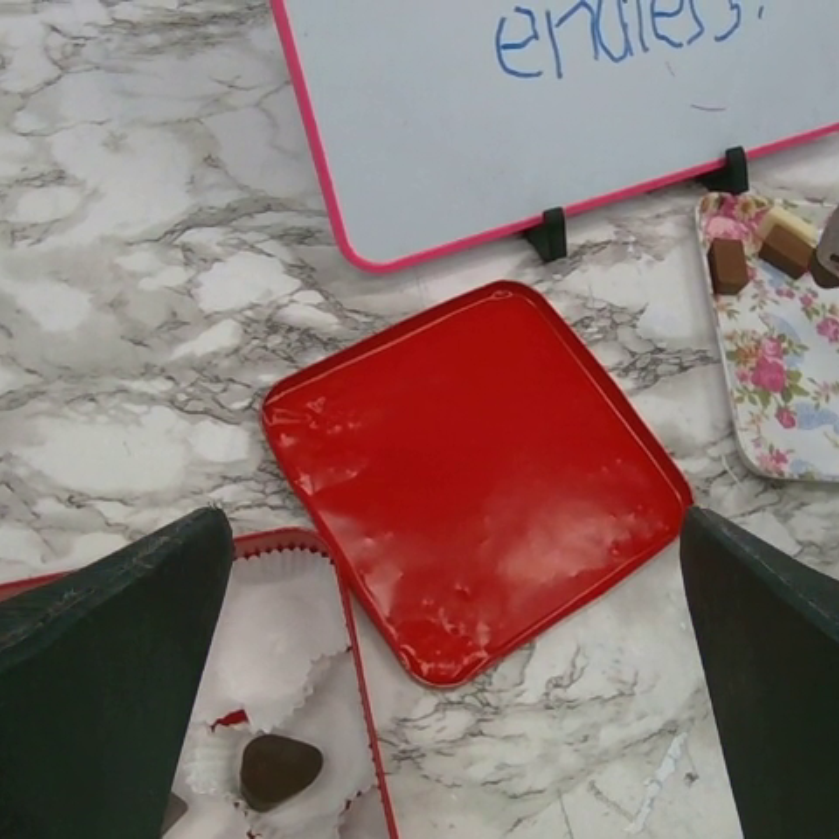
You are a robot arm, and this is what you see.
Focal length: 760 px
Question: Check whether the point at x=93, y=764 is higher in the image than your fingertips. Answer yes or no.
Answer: No.

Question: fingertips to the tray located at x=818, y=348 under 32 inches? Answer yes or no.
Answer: Yes.

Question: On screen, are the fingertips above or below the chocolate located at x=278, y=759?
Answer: Above.

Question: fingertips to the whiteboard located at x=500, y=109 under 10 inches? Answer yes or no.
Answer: No.

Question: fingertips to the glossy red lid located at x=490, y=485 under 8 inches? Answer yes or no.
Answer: No.

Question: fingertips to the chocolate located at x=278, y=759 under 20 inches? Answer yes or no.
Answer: Yes.

